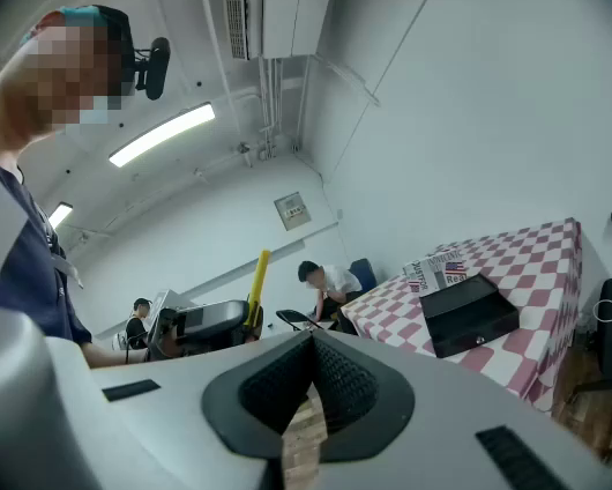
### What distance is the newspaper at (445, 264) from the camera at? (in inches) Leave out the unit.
23.3

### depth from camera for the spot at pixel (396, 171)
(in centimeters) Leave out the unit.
138.5

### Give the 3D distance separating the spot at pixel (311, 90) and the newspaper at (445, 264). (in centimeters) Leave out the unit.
247.2

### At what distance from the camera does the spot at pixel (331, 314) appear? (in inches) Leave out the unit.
80.5

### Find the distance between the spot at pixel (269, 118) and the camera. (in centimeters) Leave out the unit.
216.3

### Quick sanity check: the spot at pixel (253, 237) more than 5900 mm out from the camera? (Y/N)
N.

